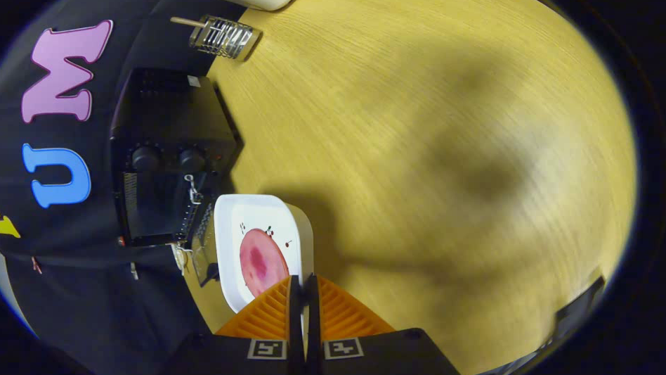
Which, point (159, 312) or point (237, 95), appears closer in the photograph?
point (237, 95)

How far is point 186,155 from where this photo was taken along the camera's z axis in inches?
9.53

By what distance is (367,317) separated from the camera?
0.09 metres

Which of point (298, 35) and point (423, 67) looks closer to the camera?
point (423, 67)

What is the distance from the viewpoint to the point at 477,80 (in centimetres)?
12.8

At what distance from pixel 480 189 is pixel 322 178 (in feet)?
0.48

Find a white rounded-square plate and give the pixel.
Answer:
(261, 219)

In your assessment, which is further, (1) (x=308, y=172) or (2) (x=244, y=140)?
(2) (x=244, y=140)

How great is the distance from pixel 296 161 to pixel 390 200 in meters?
0.12

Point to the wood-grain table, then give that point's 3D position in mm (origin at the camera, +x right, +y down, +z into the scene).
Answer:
(426, 135), at (72, -45, 162)

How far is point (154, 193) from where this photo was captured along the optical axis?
30.3 centimetres

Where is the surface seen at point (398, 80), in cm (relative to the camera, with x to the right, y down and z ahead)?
(5.8, -10.3, 17.1)

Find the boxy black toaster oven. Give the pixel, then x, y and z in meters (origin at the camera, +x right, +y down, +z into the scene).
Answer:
[166,155], at (-0.208, -0.046, 0.233)

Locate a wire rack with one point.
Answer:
[223,36]

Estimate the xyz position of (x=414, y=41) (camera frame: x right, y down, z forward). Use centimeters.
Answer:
(7.7, -14.5, 15.3)

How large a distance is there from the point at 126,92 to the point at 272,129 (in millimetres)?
272

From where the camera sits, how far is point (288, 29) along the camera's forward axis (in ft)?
0.77

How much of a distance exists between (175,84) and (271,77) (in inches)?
8.34

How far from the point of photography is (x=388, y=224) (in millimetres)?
188

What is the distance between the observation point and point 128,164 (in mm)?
212

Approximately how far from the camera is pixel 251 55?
0.29m
